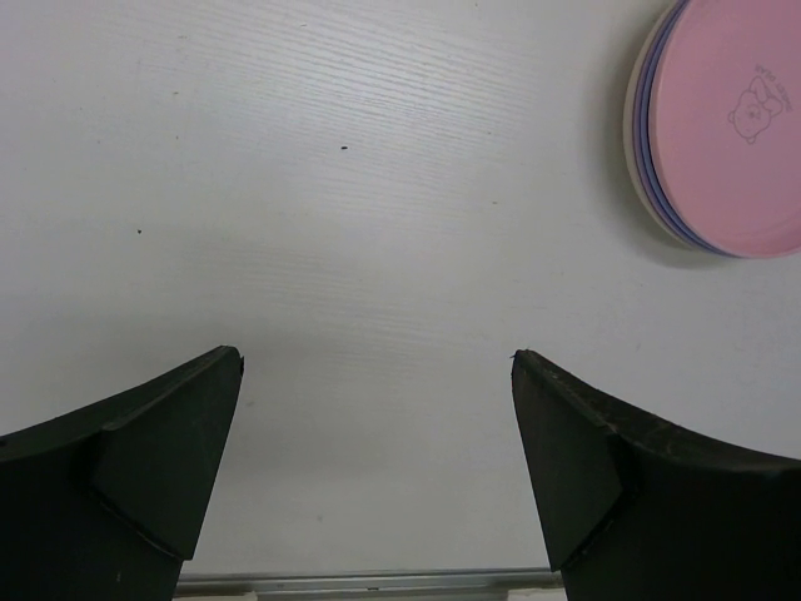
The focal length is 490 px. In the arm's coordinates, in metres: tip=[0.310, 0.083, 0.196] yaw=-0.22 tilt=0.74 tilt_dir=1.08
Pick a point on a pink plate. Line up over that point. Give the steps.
Pink plate: pixel (727, 87)
Going straight down, the gripper lands at: (320, 283)
Offset right in the picture ≈ 0.287 m
Offset up in the picture ≈ 0.133 m
Picture right, in the arm's axes = (cos(yaw), sin(yaw)) = (cos(-0.22), sin(-0.22)) = (0.976, -0.218)
Picture up, in the arm's axes = (-sin(yaw), cos(yaw)) = (0.218, 0.976)
Move = offset right × picture right + offset up × picture up = 0.287 × (0.976, -0.218) + 0.133 × (0.218, 0.976) = (0.309, 0.067) m
New position = tip + move = (0.310, 0.083) + (0.309, 0.067) = (0.619, 0.150) m
Distance to move = √(0.309² + 0.067²) = 0.316 m
Lined up to begin with (within 0.02 m)? 0.316 ≥ 0.02, so no
